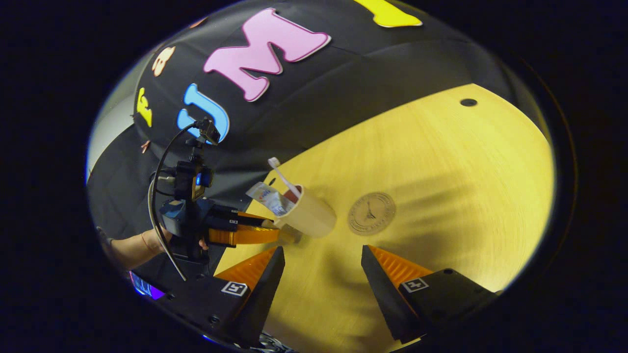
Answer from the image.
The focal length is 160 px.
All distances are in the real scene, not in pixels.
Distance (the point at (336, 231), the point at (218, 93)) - 61.8 centimeters
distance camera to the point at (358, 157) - 38.0 centimeters
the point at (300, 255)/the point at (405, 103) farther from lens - the point at (405, 103)
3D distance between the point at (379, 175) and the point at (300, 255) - 23.3 centimeters
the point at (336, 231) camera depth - 26.1 centimeters
